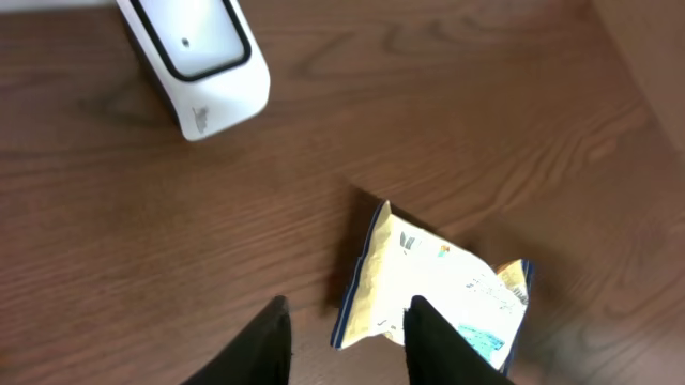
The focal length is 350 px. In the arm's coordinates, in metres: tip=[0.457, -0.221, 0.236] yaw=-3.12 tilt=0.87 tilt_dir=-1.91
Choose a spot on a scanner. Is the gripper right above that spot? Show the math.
Scanner: pixel (198, 58)
Where the gripper would land: (236, 314)
Gap right in the image ~ -0.060 m
Gap up in the image ~ 0.193 m
Image right, in the arm's axes = (cos(yaw), sin(yaw)) = (cos(-3.12), sin(-3.12)) = (-1.000, -0.022)
Image up, in the arm's axes = (-sin(yaw), cos(yaw)) = (0.022, -1.000)
Move = gap right * image right + gap up * image up = -0.060 * (-1.000, -0.022) + 0.193 * (0.022, -1.000) = (0.064, -0.192) m
New position = tip + move = (0.457, -0.221) + (0.064, -0.192) = (0.521, -0.413) m
Distance to move = sqrt(0.064**2 + (-0.192)**2) = 0.202 m
Lined up (within 0.02 m)? 0.202 >= 0.02, so no
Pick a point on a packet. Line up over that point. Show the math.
Packet: pixel (439, 289)
Where the gripper would land: (236, 314)
Gap right in the image ~ 0.171 m
Gap up in the image ~ 0.023 m
Image right, in the arm's axes = (cos(yaw), sin(yaw)) = (cos(-3.12), sin(-3.12)) = (-1.000, -0.022)
Image up, in the arm's axes = (-sin(yaw), cos(yaw)) = (0.022, -1.000)
Move = gap right * image right + gap up * image up = 0.171 * (-1.000, -0.022) + 0.023 * (0.022, -1.000) = (-0.170, -0.027) m
New position = tip + move = (0.457, -0.221) + (-0.170, -0.027) = (0.287, -0.248) m
Distance to move = sqrt((-0.170)**2 + (-0.027)**2) = 0.172 m
Already lined up (within 0.02 m)? 0.172 >= 0.02, so no
